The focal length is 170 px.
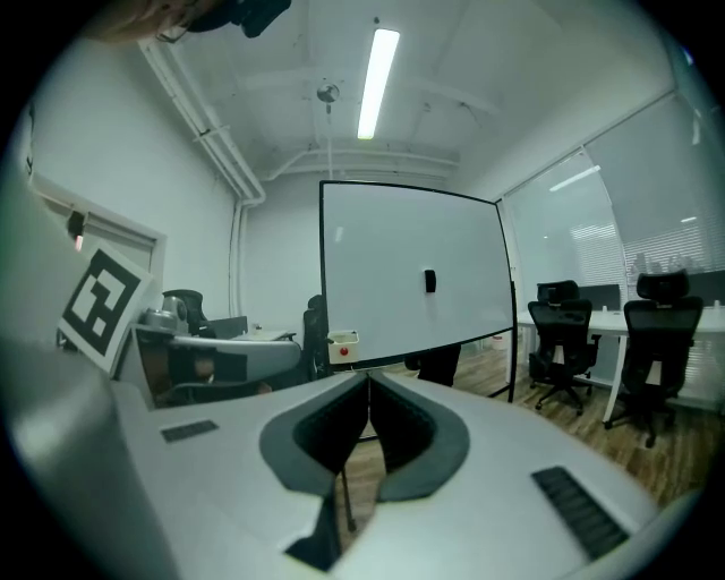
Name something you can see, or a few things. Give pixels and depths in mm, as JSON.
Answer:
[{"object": "eraser", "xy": [429, 280], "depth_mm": 767}]

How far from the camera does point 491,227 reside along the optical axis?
0.908m

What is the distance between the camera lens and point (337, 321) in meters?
0.704

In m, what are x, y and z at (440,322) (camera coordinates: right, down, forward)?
(0.364, 0.168, 0.787)

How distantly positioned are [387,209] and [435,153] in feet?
8.811

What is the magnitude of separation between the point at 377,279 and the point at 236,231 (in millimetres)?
2431

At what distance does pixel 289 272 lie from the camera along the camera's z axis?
2.264 meters

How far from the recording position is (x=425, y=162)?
8.118ft

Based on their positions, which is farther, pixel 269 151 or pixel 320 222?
pixel 269 151

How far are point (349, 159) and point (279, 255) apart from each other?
1.854 meters

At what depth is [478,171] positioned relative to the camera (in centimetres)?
199.4

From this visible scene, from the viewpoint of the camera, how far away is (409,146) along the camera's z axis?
2.252 m

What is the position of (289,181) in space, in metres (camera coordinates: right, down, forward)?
(-1.202, -1.680, 2.331)

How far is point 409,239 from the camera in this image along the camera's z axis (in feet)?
2.598

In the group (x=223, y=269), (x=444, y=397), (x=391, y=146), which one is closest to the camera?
(x=444, y=397)

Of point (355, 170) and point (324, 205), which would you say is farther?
point (355, 170)

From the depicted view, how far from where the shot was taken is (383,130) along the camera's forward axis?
6.397ft

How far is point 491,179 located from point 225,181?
11.805 ft
